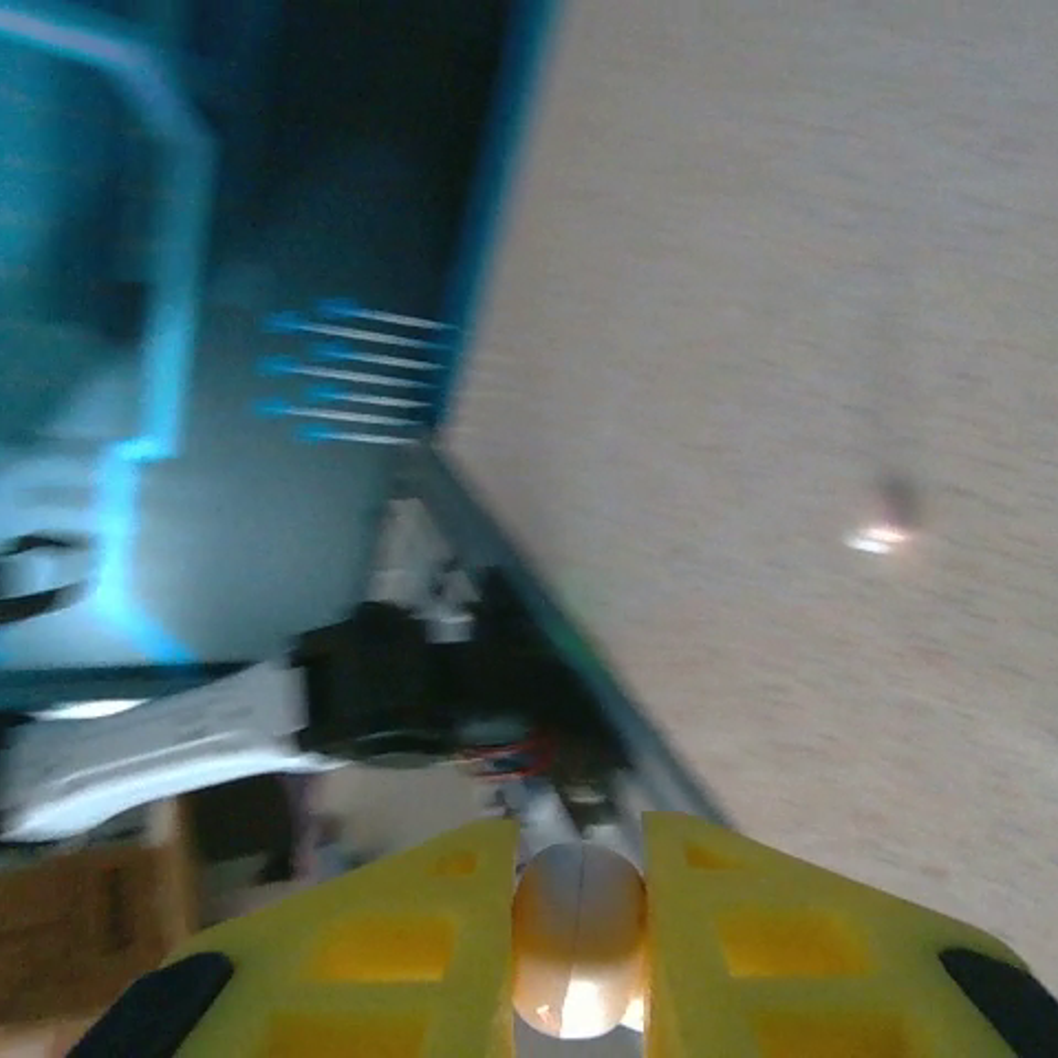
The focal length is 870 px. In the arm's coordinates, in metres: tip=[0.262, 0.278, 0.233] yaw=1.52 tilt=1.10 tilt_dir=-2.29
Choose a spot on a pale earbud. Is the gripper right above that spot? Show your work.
Pale earbud: at (578, 966)
Where the gripper would land: (580, 858)
Offset right in the picture ≈ 0.006 m
Offset up in the picture ≈ -0.009 m
Picture right, in the arm's axes = (cos(yaw), sin(yaw)) = (cos(1.52), sin(1.52)) = (0.051, 0.999)
Picture up, in the arm's axes = (-sin(yaw), cos(yaw)) = (-0.999, 0.051)
Move = offset right × picture right + offset up × picture up = 0.006 × (0.051, 0.999) + (-0.009) × (-0.999, 0.051) = (0.009, 0.006) m
Goal = tip + move = (0.262, 0.278) + (0.009, 0.006) = (0.271, 0.284) m
Distance to move = √(0.009² + 0.006²) = 0.011 m
Lined up (within 0.02 m)? 0.011 < 0.02, so yes
